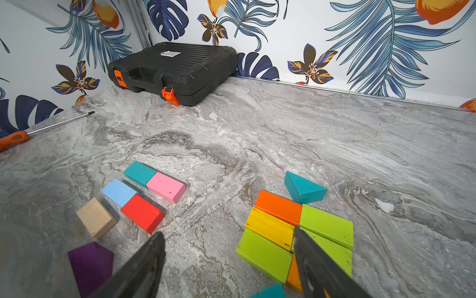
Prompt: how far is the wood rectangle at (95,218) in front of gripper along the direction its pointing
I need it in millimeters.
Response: 113 millimeters along the approach axis.

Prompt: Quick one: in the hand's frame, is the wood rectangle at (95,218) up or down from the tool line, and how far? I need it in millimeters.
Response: Go 113 millimeters down.

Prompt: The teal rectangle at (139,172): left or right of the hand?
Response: That's left.

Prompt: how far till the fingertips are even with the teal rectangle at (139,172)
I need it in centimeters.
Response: Close to 18.2 centimeters.

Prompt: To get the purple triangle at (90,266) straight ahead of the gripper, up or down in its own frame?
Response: The gripper should go down.

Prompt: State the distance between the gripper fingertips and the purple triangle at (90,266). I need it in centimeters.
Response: roughly 20.8 centimeters

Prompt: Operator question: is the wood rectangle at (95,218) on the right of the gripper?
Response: Nope.

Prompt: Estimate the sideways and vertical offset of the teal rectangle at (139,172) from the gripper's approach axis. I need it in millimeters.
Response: It's 165 millimeters left and 85 millimeters down.

